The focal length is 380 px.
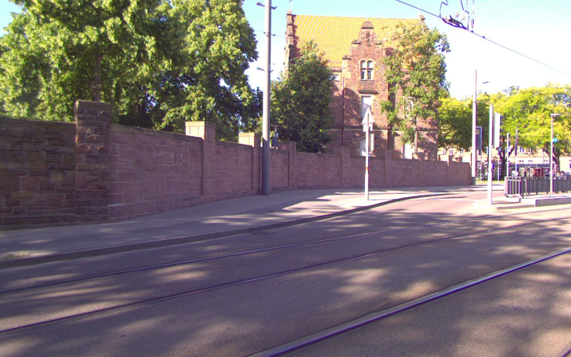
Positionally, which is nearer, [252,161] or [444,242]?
[444,242]

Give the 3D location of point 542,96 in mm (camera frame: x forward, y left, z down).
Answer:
(50842, -33614, -10328)

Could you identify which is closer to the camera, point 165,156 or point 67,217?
point 67,217

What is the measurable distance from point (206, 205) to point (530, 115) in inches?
2010

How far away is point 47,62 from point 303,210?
11514 mm

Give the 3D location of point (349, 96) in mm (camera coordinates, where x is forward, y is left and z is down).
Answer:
(43515, -7349, -9035)

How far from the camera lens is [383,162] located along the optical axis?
91.1 ft

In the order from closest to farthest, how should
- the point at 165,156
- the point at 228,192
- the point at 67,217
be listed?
1. the point at 67,217
2. the point at 165,156
3. the point at 228,192

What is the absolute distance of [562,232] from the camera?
9.50 meters

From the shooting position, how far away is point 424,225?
10338 mm

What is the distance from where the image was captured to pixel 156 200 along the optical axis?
1054 centimetres

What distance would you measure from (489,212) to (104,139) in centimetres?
1259

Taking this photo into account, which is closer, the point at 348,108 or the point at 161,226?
the point at 161,226

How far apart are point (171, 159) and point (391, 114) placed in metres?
32.2

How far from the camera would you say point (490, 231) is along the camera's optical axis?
31.1 feet

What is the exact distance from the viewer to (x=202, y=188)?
12792mm

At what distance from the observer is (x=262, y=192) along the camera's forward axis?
16954 mm

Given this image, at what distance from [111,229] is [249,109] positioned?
91.2 feet

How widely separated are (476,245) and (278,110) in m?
19.8

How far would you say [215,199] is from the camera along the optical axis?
13.5 meters

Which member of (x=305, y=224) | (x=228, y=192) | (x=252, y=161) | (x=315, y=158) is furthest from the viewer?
(x=315, y=158)

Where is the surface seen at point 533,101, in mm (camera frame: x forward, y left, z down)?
(50773, -32445, -9668)

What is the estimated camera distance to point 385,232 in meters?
9.20
